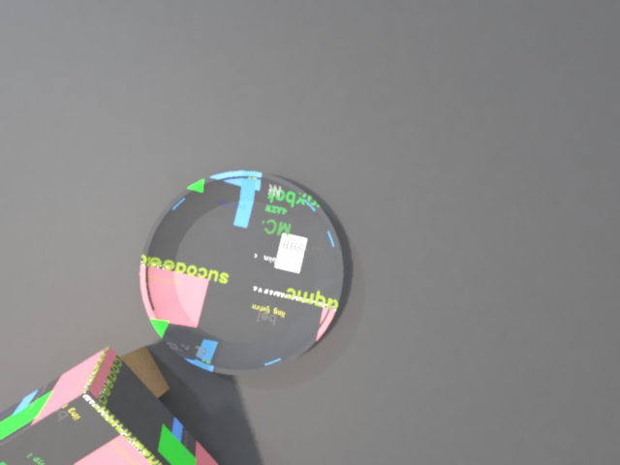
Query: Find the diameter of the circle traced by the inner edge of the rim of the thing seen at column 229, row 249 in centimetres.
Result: 13.7
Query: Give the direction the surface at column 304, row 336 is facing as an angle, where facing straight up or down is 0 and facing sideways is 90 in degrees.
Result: 42
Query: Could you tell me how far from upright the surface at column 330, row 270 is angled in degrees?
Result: 50
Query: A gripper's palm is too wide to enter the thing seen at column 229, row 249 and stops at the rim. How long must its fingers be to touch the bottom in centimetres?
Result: 1.3
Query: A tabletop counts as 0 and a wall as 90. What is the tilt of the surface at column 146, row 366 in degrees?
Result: 90
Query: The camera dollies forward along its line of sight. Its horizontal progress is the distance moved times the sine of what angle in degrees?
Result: 6
